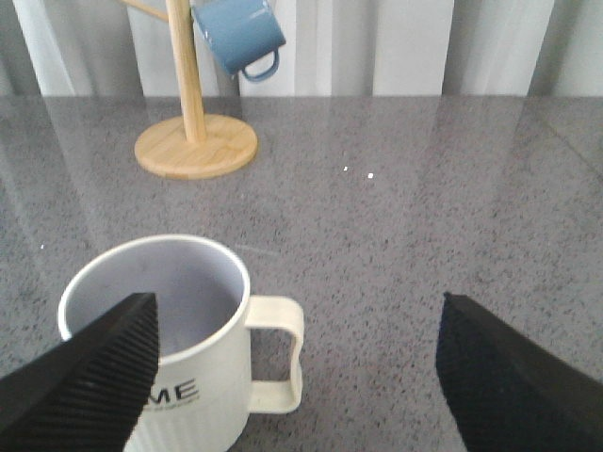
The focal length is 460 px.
Q: Does the surface at (x=448, y=254) appear deeper in the image than the surface at (x=115, y=128)? True or false?
A: False
Q: If I'm looking through this camera, how far away is the surface at (x=41, y=146)?
A: ~52.5 cm
Q: The surface at (x=571, y=153) is how far from the surface at (x=336, y=277)?
A: ~33.7 cm
Q: The surface at (x=461, y=392) or the surface at (x=339, y=187), farther from camera?
A: The surface at (x=339, y=187)
Q: Is the surface at (x=571, y=153) at less than 20 cm from the camera? True or false?
A: False
Q: What distance separates the surface at (x=336, y=277) from the camera?
A: ~36.1 cm
Q: What's the 3D distance the surface at (x=448, y=254) to the surface at (x=41, y=146)?
A: ~44.8 cm
